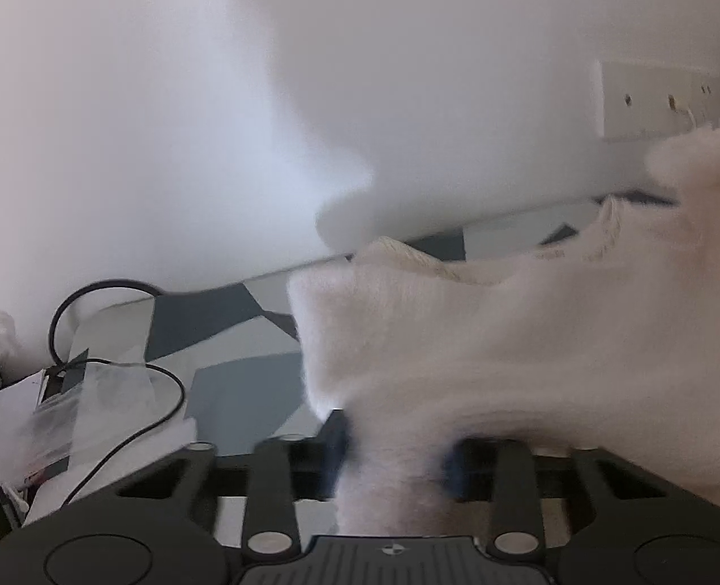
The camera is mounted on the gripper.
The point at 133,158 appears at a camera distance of 31.7 centimetres.
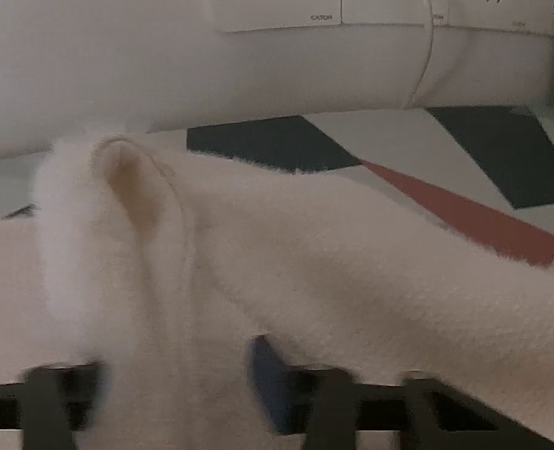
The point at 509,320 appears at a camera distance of 12.3 centimetres.
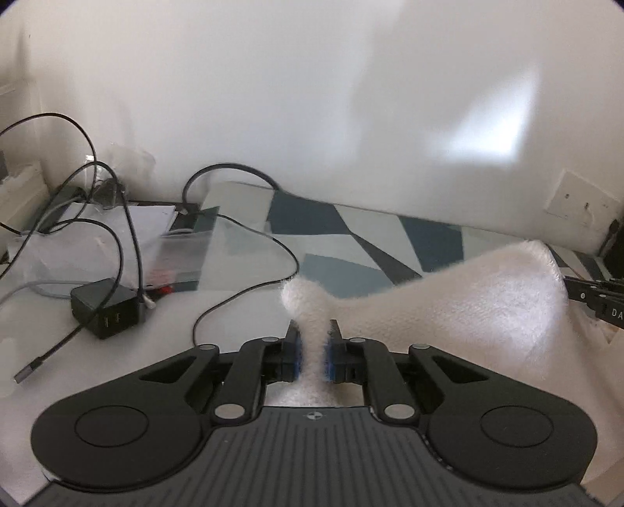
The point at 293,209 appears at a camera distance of 38.9 centimetres.
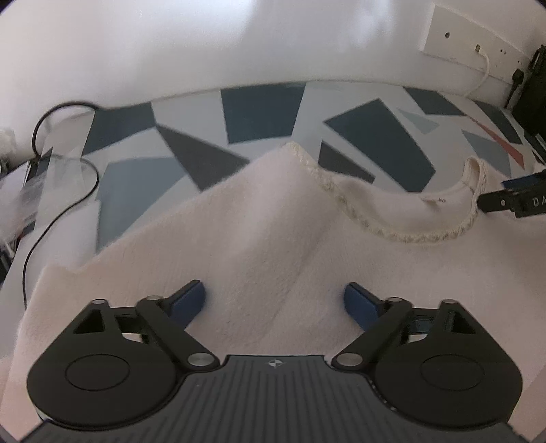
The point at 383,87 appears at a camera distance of 31.2 centimetres.
